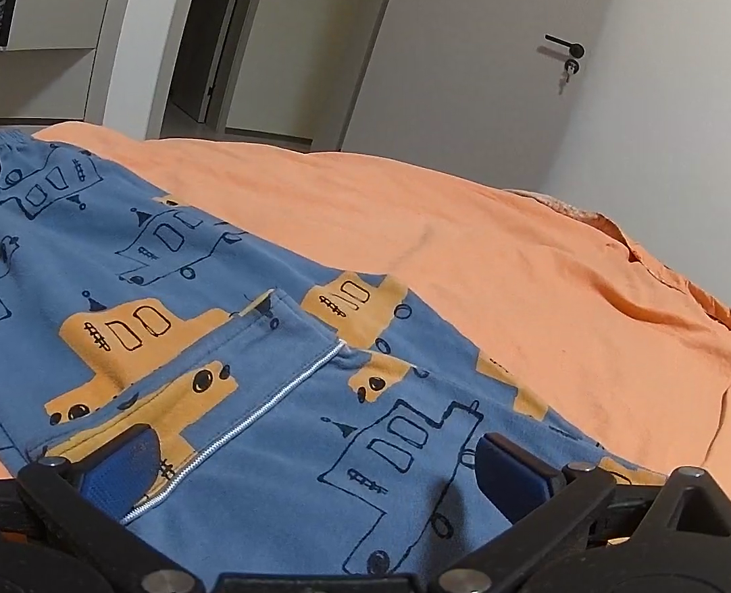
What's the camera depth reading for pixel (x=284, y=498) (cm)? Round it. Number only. 14
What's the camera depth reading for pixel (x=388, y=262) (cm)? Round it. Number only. 34
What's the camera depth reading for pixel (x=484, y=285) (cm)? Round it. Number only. 36
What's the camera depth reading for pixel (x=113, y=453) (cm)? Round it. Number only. 10
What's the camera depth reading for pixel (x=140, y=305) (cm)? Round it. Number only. 19
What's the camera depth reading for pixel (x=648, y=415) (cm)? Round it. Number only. 27
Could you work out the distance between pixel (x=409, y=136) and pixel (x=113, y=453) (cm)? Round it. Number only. 225
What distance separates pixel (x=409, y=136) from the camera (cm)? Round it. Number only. 220
